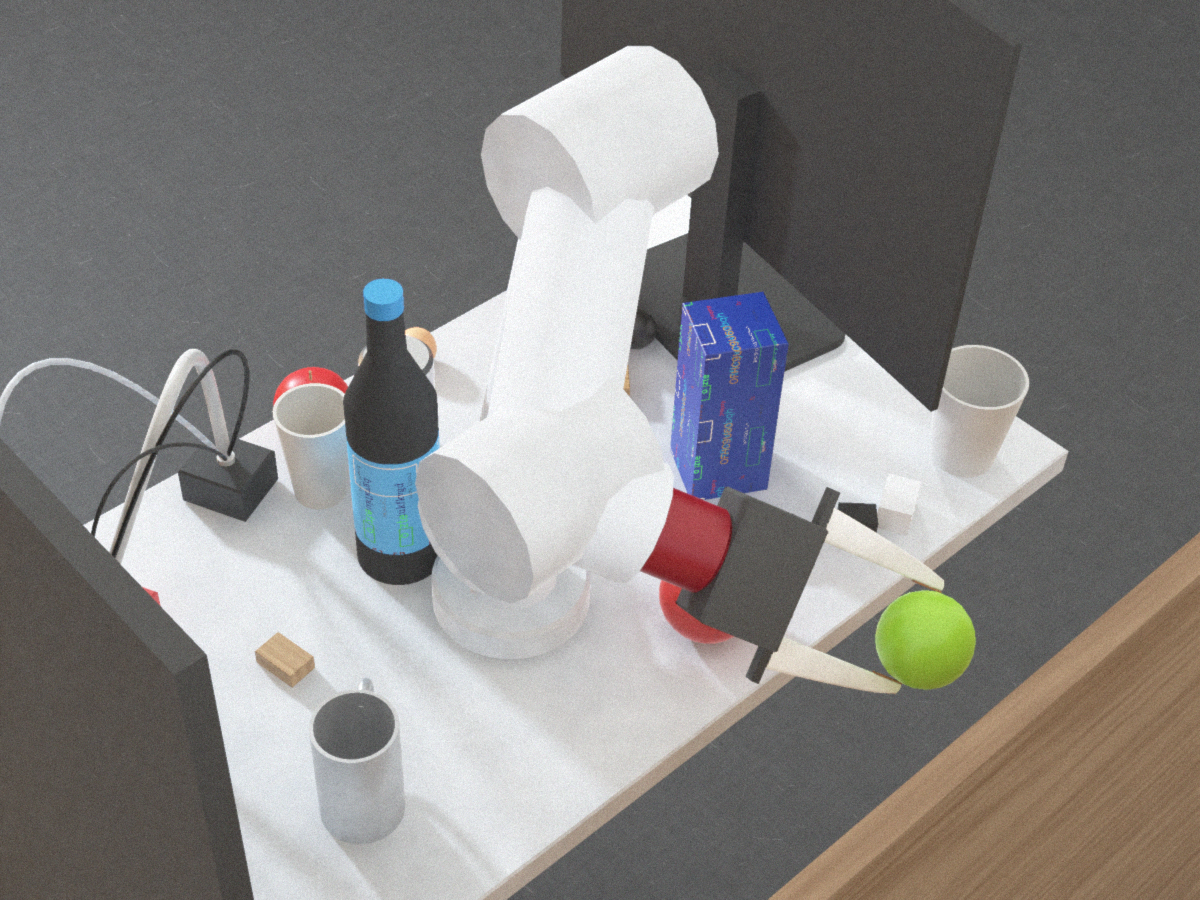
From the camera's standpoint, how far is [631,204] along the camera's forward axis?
1.124m

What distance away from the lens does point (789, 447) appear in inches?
67.45

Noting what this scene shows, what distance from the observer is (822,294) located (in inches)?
65.93

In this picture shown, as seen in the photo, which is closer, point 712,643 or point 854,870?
point 854,870

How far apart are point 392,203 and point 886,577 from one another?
1.683 metres

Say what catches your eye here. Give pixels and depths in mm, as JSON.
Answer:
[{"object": "mug", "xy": [363, 784], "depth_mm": 1341}]

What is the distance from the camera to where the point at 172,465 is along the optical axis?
103.83 inches

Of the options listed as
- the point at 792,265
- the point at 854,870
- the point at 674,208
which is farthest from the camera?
the point at 674,208

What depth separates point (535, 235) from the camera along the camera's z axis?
1120 millimetres

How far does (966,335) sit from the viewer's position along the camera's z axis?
289.6 centimetres

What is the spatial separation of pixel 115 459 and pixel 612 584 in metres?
1.277

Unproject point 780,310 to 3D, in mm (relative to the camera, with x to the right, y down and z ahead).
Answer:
(182, -140, 1835)

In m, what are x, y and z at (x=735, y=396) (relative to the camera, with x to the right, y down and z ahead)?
(0.117, -0.046, 1.574)

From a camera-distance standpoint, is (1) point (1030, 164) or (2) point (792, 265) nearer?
(2) point (792, 265)

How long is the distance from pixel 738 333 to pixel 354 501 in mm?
355

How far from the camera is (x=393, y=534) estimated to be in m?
1.532

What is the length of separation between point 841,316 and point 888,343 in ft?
0.214

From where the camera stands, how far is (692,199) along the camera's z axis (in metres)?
1.756
